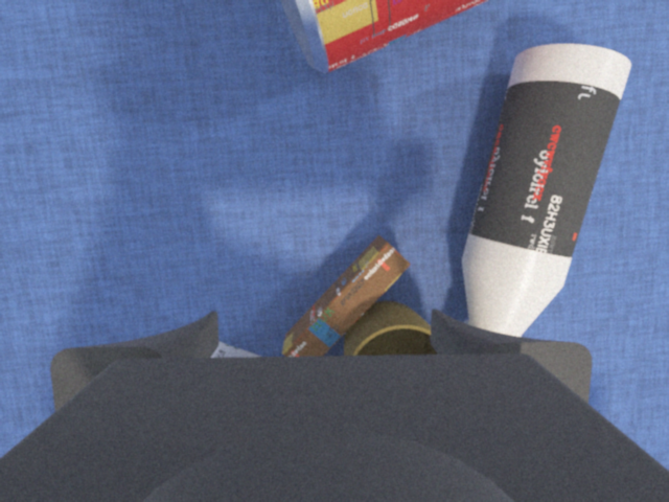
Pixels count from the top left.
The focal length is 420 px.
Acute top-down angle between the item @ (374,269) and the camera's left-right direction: 47 degrees
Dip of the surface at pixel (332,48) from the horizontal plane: 66 degrees
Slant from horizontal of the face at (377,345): 0 degrees
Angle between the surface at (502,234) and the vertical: 44 degrees
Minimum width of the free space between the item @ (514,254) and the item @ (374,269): 0.028 meters
